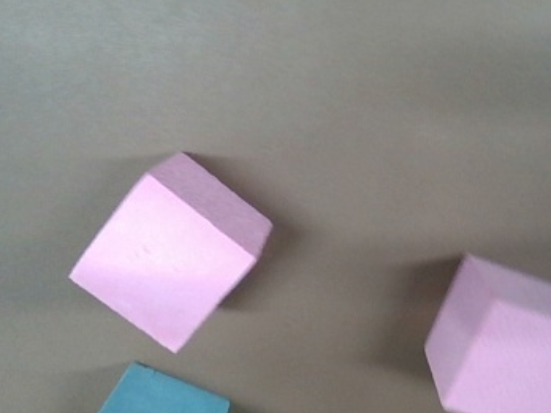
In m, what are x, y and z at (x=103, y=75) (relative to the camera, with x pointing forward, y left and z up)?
(0.319, 0.083, 0.064)

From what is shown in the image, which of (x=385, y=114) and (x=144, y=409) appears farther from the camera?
(x=144, y=409)

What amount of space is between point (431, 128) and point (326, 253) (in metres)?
0.085

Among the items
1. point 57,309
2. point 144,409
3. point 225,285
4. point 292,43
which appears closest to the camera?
point 225,285

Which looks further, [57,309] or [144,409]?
[57,309]

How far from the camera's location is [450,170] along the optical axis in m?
0.311

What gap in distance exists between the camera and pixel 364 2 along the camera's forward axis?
0.296m

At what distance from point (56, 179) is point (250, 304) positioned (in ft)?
0.398

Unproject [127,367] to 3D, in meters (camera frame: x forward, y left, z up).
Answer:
(0.357, 0.085, -0.093)

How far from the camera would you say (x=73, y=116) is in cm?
32.7

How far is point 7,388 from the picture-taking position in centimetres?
37.4

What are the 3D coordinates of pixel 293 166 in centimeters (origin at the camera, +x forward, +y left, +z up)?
(32.0, -1.0, 2.0)

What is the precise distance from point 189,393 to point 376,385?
109 mm

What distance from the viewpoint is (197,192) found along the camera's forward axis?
29.5 cm

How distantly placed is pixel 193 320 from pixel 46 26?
159mm

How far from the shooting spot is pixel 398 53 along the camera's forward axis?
0.983 ft

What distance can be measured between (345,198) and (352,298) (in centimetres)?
5.7

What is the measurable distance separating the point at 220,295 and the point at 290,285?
63mm

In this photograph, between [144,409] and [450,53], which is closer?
[450,53]

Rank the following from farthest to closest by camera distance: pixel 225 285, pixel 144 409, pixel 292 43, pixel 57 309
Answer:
pixel 57 309 > pixel 144 409 > pixel 292 43 > pixel 225 285

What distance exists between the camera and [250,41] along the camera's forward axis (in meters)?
0.307

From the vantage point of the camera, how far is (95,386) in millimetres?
368

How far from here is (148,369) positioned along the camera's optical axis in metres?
0.360
